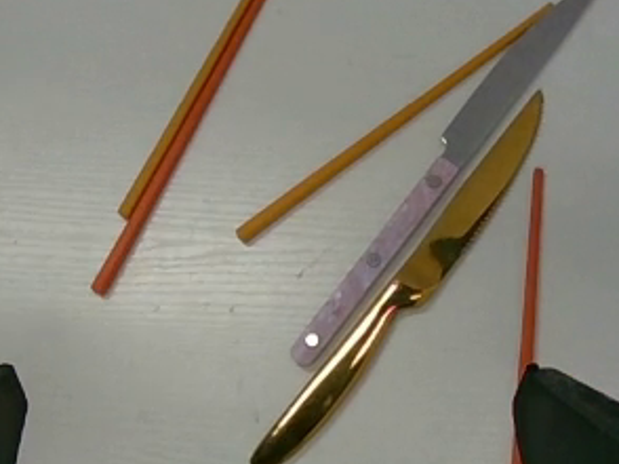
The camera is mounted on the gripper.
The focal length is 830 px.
> I want to know how far the gold knife located at column 407, row 294 is from the camera. (Unit: centimetres)
approx. 36.8 centimeters
> Distance from the pink-handled knife located at column 438, row 178 to the gold knife located at column 407, row 294, in centimetres?
approx. 5.6 centimeters
> Please report the distance between the lens and the pink-handled knife located at column 438, row 178. (Unit: centimetres)
approx. 38.2 centimeters
> In this picture, how far from the camera is the spot at column 428, row 290, in centimetres?
approx. 36.7 centimeters
> Checking: how far is the spot at column 144, row 456 from my camera right now, in centimetres?
approx. 36.5 centimeters
> Estimate depth: the spot at column 335, row 332. (Unit: centimetres)
approx. 36.8 centimeters
> Kindly provide the distance between the spot at column 169, row 351 and the spot at column 460, row 190. (Unit: centimetres)
approx. 15.1 centimeters
